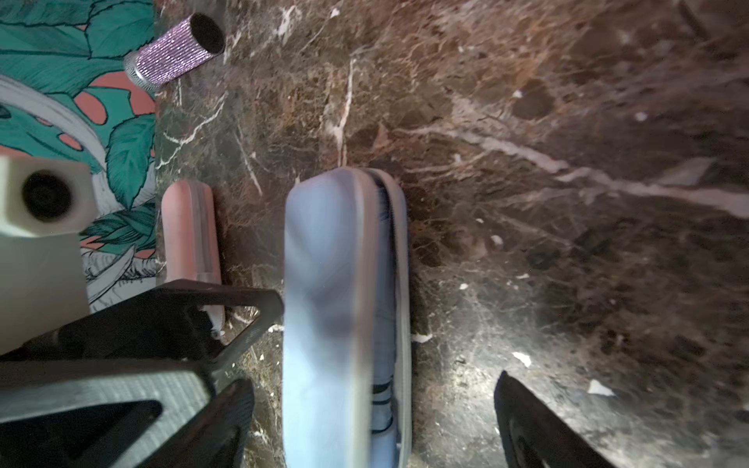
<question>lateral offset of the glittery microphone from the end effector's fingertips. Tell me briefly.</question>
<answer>For the glittery microphone: 19.8 centimeters to the left.</answer>
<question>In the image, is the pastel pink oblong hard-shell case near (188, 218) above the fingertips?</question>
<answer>Yes.</answer>
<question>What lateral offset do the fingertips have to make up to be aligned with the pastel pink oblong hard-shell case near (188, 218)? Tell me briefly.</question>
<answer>About 20.8 centimeters to the left, I think.</answer>
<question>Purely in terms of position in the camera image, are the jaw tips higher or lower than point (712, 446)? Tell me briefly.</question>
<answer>The jaw tips are higher in the camera image.</answer>
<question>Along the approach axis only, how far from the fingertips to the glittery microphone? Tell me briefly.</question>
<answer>Around 27.9 centimeters to go.</answer>
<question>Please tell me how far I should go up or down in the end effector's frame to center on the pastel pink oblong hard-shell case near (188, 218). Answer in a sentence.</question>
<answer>It's 2.4 centimeters down.</answer>
